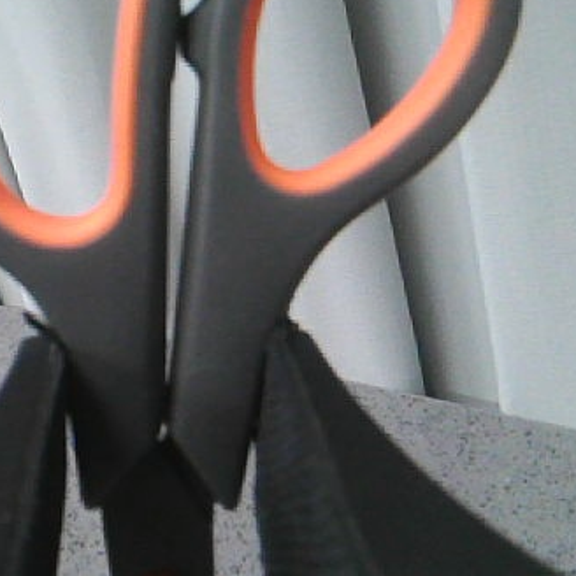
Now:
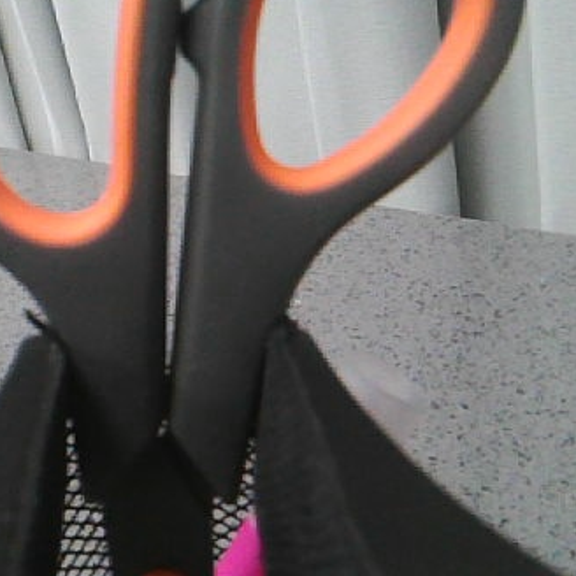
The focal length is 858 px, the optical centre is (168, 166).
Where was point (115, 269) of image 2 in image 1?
moved
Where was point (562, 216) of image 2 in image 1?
[519, 398]
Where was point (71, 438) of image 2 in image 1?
on the gripper
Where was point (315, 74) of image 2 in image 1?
hidden
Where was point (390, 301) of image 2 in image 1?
hidden
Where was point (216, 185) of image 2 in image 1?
moved
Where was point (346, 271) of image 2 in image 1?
hidden
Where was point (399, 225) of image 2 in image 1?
[367, 406]
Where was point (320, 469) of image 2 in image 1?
on the gripper
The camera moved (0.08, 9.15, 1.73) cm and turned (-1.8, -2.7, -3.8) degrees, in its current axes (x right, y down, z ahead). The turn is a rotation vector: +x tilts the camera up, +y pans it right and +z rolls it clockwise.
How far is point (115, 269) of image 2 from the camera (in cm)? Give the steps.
Match in image 1: it moved, so can't triangulate
Estimated depth ≈ 10.4 cm
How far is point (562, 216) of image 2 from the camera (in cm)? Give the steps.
Match in image 1: (519, 398)
Lens distortion: small
Corrected for the turn = (519, 398) rotated by (1.8, 2.7, 3.8) degrees = (548, 398)
Disparity in y = 398 − 216 = 182 px
Pixels from centre = 398 − 166 = 232 px
Depth = (focal length × move down − pixels from centre × move ahead) / disparity = (858 × 9.15 − 232 × 1.73) / 182 = (7850.7 − 401.36) / 182 = 7449.34 / 182 = 40.9 cm
